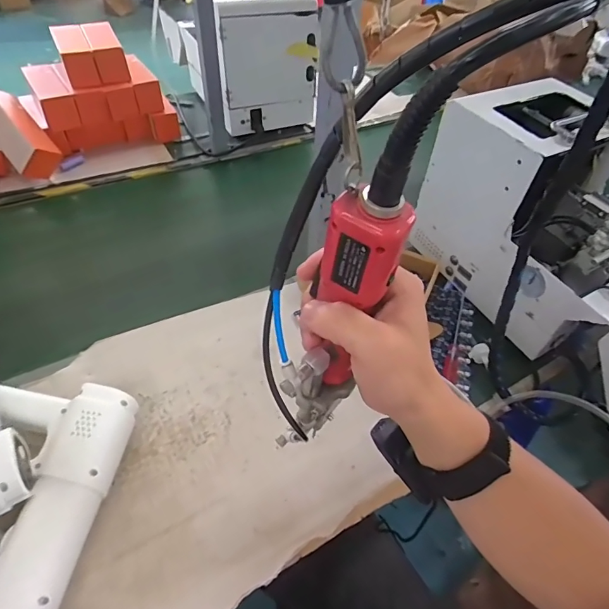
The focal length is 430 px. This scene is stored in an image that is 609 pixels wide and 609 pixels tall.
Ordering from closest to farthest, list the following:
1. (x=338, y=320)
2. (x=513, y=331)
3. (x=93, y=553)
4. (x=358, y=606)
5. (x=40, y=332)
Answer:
(x=338, y=320), (x=93, y=553), (x=358, y=606), (x=513, y=331), (x=40, y=332)

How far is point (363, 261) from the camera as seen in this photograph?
0.712 ft

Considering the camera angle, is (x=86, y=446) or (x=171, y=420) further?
(x=171, y=420)

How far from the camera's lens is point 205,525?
468 millimetres

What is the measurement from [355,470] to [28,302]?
62.4 cm

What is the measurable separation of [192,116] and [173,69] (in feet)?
0.552

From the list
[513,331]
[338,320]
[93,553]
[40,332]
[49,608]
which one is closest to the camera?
[338,320]

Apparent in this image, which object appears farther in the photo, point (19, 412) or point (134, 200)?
point (134, 200)

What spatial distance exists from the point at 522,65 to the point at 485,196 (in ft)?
2.244

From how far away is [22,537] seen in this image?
41.4cm

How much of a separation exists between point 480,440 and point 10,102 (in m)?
0.995

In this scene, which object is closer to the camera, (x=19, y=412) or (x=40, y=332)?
(x=19, y=412)

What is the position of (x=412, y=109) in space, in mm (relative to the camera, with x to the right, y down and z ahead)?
(43, -78, 164)

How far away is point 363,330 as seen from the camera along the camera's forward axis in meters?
0.231

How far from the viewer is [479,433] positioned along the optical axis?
0.276 meters

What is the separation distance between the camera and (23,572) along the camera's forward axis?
398 millimetres

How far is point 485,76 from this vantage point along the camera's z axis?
106.2 cm

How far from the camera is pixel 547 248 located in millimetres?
575

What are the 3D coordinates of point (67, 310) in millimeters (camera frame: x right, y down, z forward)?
(-422, 9, 792)

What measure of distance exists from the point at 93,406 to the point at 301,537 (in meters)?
0.267

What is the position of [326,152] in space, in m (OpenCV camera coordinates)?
(0.011, -0.074, 0.204)

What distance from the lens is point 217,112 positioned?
2.823 ft

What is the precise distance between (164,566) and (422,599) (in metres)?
0.323
